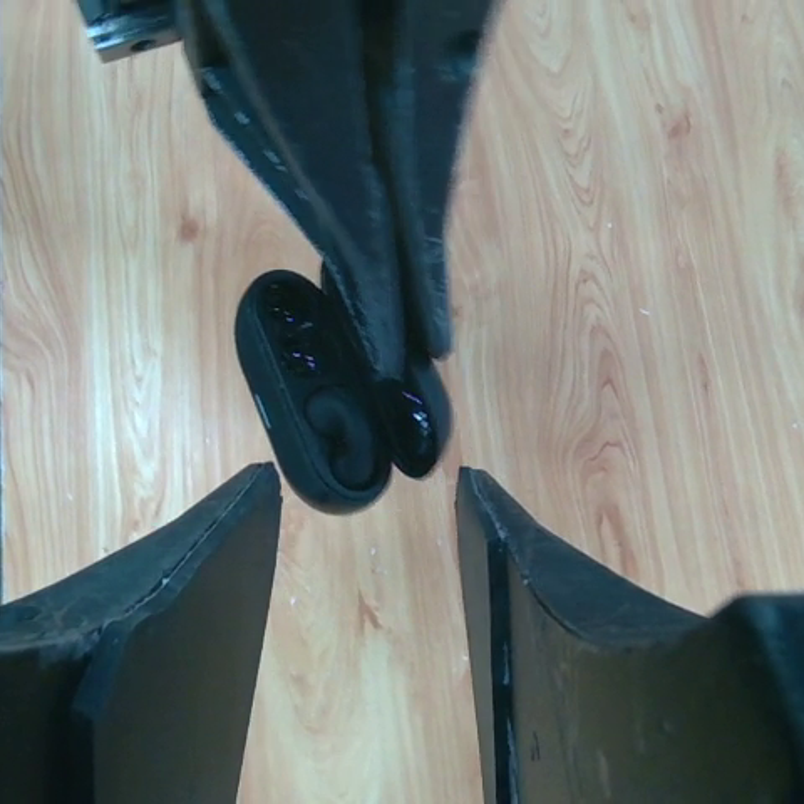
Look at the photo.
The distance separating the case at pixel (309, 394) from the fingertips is 4.0 centimeters.
